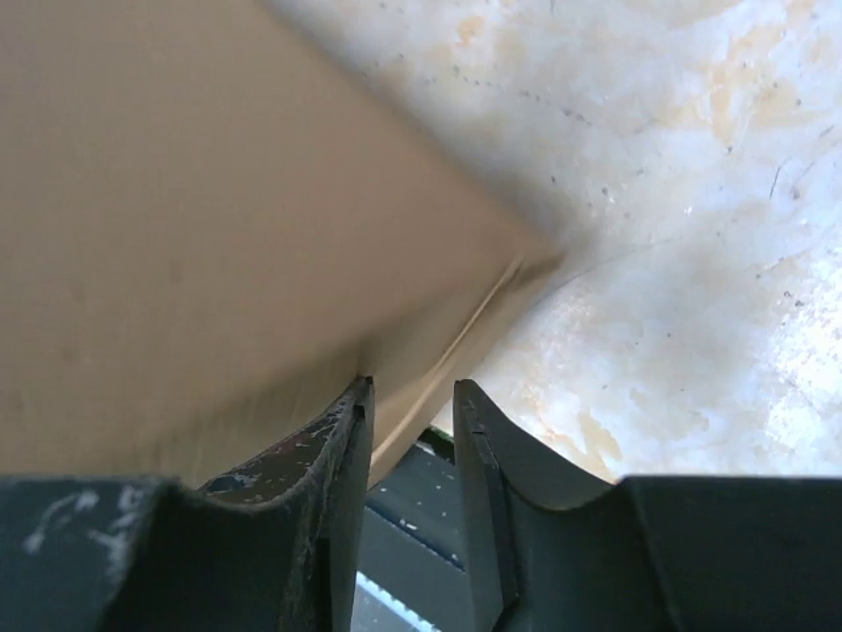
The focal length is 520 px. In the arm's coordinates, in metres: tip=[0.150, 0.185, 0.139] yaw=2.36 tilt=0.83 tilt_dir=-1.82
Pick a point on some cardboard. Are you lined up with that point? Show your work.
Cardboard: at (234, 236)
Where the gripper would land, going straight down: (537, 319)
Gap right in the picture ≈ -0.146 m
Gap up in the picture ≈ 0.041 m
Picture right, in the arm's axes = (cos(yaw), sin(yaw)) = (cos(2.36), sin(2.36)) = (-0.710, 0.704)
Picture up, in the arm's axes = (-sin(yaw), cos(yaw)) = (-0.704, -0.710)
Move = gap right × picture right + gap up × picture up = -0.146 × (-0.710, 0.704) + 0.041 × (-0.704, -0.710) = (0.075, -0.132) m
Target = tip + move = (0.150, 0.185) + (0.075, -0.132) = (0.225, 0.053) m
Distance to move = √(0.075² + (-0.132)²) = 0.152 m
Lined up (within 0.02 m)? 0.152 ≥ 0.02, so no
